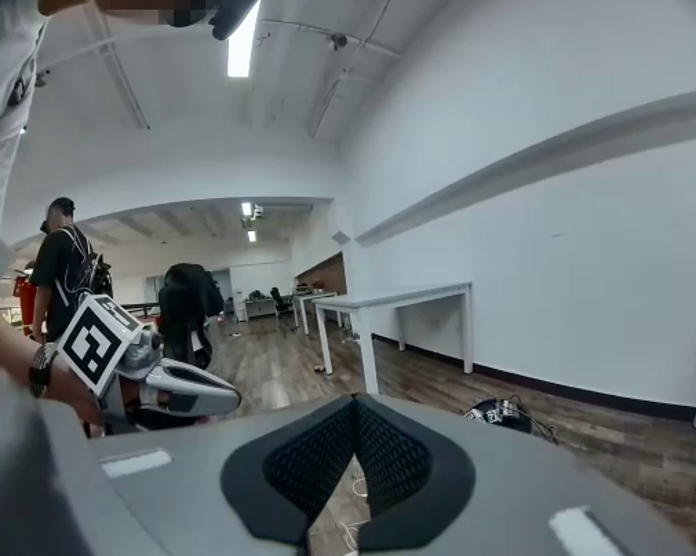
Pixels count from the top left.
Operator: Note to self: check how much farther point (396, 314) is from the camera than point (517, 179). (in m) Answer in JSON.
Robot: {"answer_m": 1.35}
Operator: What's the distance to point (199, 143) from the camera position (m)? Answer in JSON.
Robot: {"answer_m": 2.24}
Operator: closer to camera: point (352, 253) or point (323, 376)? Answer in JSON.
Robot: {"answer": "point (323, 376)"}
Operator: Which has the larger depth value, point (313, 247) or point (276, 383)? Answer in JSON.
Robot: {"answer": "point (313, 247)"}
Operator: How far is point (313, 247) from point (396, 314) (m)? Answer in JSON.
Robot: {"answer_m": 3.07}
